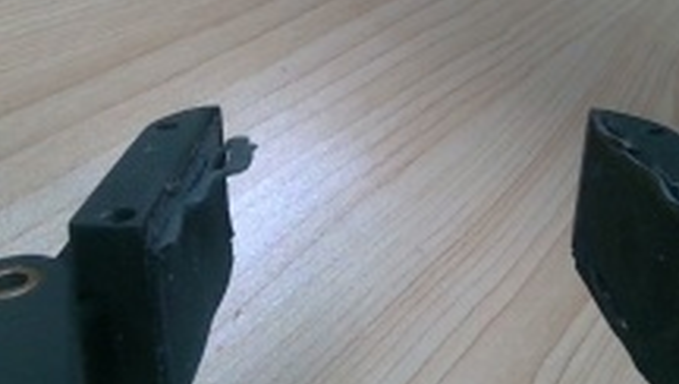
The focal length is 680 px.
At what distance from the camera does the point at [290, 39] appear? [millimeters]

224 mm

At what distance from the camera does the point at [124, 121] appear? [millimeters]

184 mm

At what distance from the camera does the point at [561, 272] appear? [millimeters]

206 mm

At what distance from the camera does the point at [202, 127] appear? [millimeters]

100 mm

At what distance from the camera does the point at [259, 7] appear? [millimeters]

228 mm

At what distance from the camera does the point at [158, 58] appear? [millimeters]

200 mm

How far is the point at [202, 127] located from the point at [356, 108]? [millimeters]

121 mm

